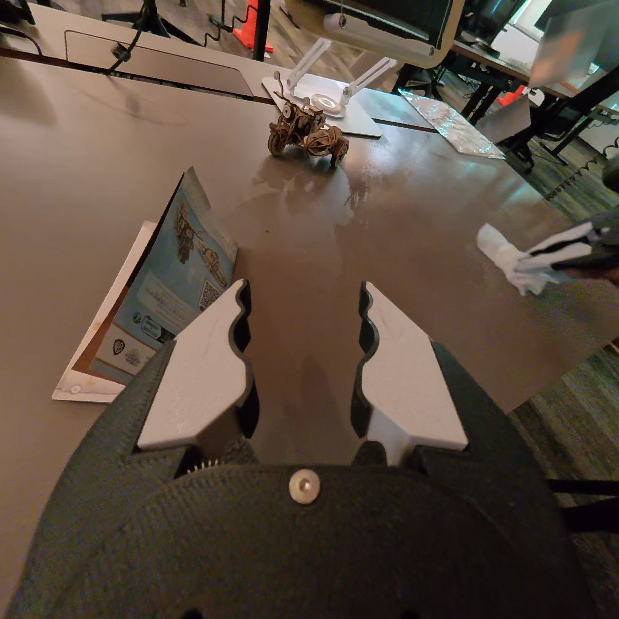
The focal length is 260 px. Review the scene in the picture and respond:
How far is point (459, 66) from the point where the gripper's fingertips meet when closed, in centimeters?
276.6

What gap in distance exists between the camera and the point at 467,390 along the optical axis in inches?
2.92

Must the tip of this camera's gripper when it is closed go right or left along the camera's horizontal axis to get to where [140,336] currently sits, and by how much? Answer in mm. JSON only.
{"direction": "left", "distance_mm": 96}

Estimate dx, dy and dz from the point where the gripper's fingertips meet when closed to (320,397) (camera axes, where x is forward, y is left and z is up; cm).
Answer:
(6.6, -0.9, -8.9)

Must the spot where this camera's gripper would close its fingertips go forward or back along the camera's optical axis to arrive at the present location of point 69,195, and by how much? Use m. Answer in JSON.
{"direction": "forward", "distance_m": 0.090}

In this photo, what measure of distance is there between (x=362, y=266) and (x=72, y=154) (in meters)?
0.332

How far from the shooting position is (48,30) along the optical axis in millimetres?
364

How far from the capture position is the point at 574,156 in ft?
13.295

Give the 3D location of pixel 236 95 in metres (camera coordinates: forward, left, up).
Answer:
(0.449, 0.126, 0.371)

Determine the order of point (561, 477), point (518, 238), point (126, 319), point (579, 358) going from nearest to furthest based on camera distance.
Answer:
point (126, 319) → point (579, 358) → point (518, 238) → point (561, 477)

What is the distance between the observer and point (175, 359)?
0.084 metres

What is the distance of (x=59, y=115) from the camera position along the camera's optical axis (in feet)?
0.950

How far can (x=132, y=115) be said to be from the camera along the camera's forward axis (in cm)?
32.9

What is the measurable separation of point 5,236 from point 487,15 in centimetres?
366.0

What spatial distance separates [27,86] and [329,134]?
363mm

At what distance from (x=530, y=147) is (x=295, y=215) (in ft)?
16.823

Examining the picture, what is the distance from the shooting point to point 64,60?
344 mm

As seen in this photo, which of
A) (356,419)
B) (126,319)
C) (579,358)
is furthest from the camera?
(579,358)

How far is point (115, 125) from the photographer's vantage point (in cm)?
31.0

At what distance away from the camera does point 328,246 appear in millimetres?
321

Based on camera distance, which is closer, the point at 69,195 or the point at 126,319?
the point at 126,319

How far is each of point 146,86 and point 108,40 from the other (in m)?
0.129

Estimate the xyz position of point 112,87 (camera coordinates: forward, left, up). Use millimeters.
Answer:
(345, 262, 294)

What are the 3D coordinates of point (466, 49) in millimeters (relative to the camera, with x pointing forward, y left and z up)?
(1770, -1073, 1772)

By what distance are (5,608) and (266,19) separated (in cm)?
228.3

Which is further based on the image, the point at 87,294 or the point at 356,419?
the point at 87,294

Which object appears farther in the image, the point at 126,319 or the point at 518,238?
the point at 518,238
